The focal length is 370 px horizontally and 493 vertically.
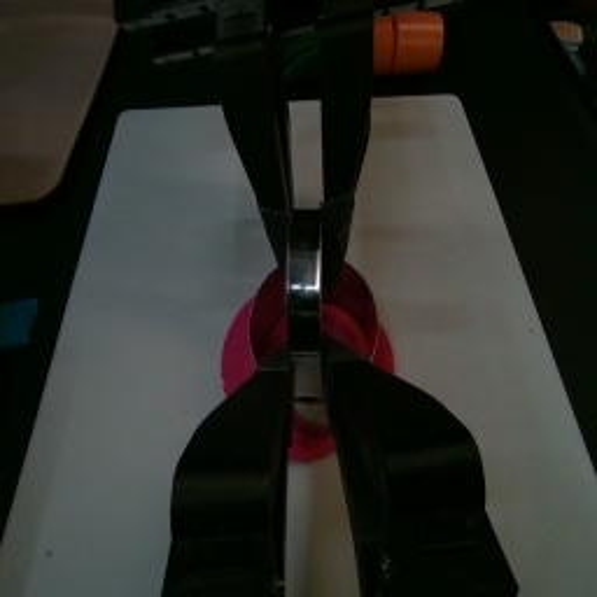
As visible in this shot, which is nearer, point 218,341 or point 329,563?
point 329,563

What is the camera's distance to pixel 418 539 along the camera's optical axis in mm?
69

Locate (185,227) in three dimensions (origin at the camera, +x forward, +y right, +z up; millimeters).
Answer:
(239, -76, 38)

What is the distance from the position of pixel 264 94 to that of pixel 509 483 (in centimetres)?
17.3

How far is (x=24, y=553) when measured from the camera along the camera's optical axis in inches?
6.34

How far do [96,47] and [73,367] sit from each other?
0.810 feet

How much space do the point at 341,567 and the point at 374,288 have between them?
4.55 inches

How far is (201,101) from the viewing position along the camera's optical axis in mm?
295

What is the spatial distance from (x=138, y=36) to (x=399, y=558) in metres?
0.389

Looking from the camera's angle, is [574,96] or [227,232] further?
[574,96]

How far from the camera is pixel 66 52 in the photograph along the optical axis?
0.325 metres

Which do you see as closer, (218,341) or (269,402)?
(269,402)

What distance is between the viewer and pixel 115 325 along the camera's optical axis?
0.209m

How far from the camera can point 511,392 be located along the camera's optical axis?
19.3 centimetres

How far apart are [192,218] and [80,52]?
0.649 feet

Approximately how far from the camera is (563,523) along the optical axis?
167 mm

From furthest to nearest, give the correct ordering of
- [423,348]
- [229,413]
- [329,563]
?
[423,348] > [329,563] > [229,413]

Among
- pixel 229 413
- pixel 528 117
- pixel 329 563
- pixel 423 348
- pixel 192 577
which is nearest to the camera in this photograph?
pixel 192 577

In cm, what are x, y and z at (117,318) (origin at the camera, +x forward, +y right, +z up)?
(21.1, -10.7, -0.6)

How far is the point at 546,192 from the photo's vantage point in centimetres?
25.4

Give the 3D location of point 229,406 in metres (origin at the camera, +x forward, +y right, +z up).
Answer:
(0.094, -0.018, -0.020)

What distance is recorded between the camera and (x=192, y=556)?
6.8 centimetres

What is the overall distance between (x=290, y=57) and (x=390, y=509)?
28.5 centimetres
